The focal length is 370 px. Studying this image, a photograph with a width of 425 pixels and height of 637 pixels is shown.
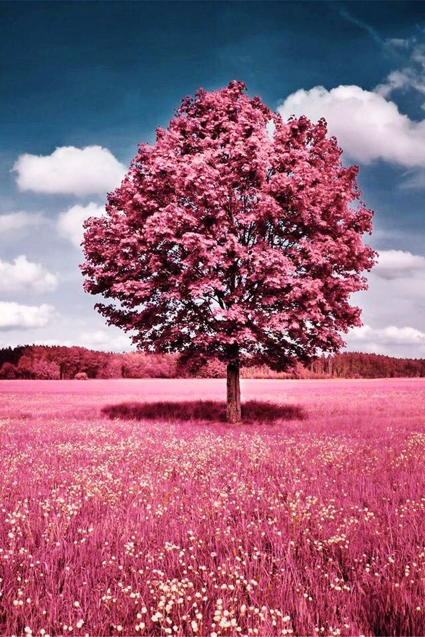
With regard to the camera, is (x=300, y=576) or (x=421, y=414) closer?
(x=300, y=576)

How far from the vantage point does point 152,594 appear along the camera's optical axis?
3.93 meters

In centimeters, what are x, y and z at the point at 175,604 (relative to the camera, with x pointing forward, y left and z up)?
(380, 38, -294)

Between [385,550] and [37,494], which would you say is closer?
[385,550]

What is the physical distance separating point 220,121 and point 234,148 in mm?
2562

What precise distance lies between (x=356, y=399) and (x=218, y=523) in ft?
98.0

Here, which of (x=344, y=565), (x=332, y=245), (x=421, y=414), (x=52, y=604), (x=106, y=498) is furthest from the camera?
(x=421, y=414)

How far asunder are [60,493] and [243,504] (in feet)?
11.5

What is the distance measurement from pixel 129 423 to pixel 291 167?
13998 millimetres

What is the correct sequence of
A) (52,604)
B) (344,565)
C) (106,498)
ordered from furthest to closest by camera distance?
1. (106,498)
2. (344,565)
3. (52,604)

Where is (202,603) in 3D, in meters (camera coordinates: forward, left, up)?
(3.81, 0.11, -2.94)

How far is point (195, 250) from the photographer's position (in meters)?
14.8

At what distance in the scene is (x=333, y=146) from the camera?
1838cm

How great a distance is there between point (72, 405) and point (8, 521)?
24.6 meters

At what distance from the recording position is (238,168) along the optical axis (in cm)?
1563

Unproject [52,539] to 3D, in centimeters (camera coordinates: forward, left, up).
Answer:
(509, 220, -304)

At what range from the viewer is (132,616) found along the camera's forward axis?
3613mm

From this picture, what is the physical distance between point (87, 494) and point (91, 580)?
2.78 meters

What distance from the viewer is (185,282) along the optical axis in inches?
614

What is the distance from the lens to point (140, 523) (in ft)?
18.4

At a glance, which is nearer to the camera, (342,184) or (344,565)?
(344,565)

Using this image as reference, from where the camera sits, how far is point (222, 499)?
22.4 feet

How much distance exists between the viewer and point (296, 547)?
5.08m
